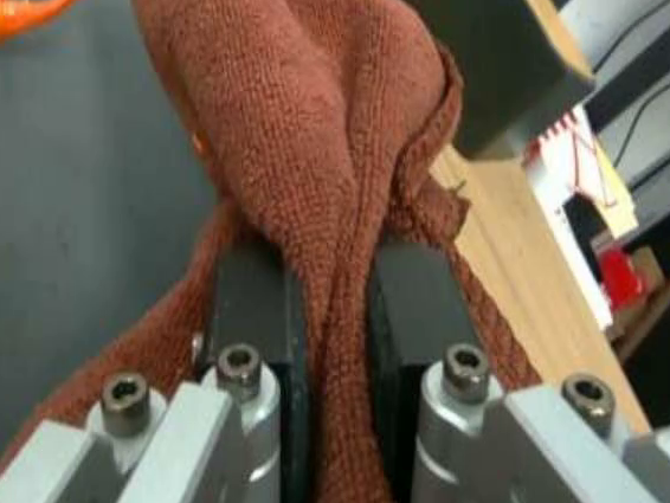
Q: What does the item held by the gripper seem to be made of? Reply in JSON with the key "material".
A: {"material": "fabric"}
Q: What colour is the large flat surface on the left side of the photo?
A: Dark grey
Q: With the spot at pixel (x=489, y=406) as zero, what's the depth of the spot seen at (x=32, y=180)?
A: about 9.1 cm
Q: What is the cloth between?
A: The two black gripper fingers
Q: Guess how far the spot at pixel (x=107, y=110) is from the lens.
A: about 20.6 cm
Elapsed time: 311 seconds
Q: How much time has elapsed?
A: 311 seconds
